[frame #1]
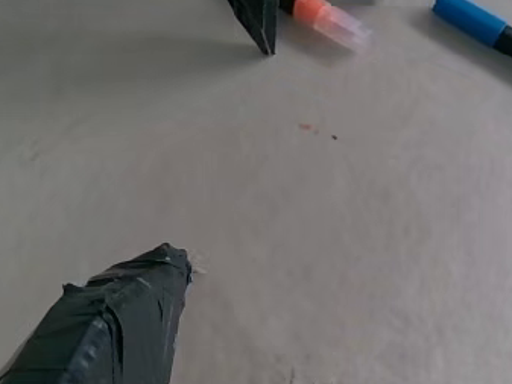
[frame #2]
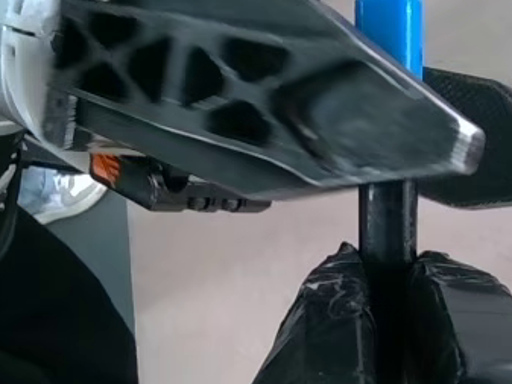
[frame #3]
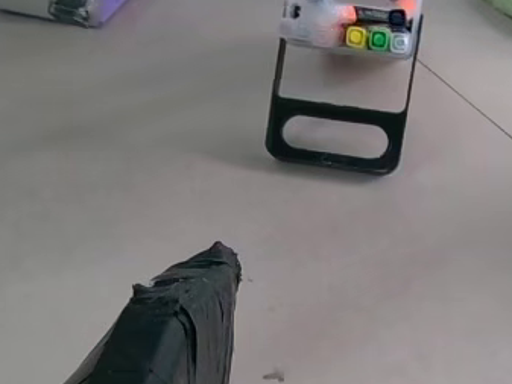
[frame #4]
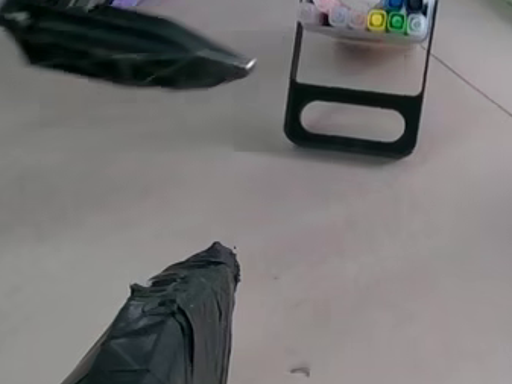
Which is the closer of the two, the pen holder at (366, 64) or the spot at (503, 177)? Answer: the spot at (503, 177)
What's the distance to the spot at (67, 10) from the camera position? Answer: 21.0 cm
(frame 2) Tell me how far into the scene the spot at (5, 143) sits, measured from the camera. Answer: 25.5 cm
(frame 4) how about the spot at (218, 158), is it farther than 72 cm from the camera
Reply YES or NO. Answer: NO
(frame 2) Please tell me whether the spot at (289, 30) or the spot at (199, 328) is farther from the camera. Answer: the spot at (199, 328)
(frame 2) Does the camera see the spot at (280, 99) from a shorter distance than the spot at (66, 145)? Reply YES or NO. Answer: YES
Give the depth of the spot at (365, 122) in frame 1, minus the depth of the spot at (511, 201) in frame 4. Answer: -7.6 cm
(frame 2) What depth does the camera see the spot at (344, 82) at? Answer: 7.3 cm
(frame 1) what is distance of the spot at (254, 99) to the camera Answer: 22.5 cm
